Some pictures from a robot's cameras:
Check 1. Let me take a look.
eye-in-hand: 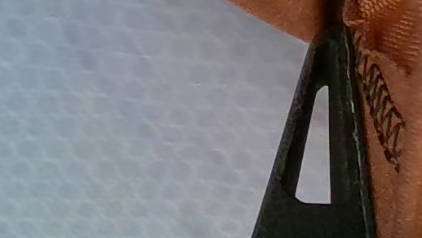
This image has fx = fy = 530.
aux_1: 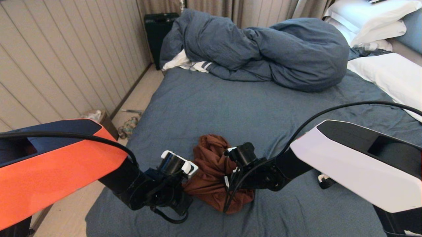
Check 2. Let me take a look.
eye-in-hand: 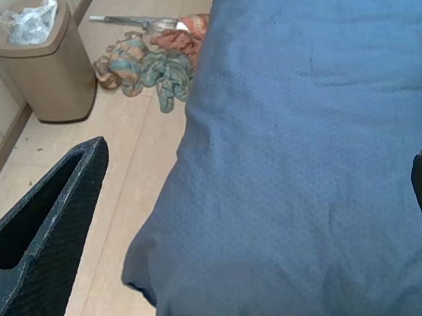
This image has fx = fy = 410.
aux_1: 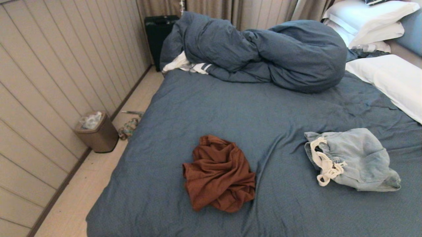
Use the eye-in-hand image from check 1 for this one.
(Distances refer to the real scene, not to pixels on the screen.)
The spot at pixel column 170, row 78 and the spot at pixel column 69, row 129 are 3.5 centimetres apart.
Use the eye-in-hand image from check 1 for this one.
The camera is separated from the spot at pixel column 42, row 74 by 16.1 centimetres.
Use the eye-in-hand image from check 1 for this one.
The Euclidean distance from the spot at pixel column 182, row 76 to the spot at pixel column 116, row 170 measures 3.8 centimetres.
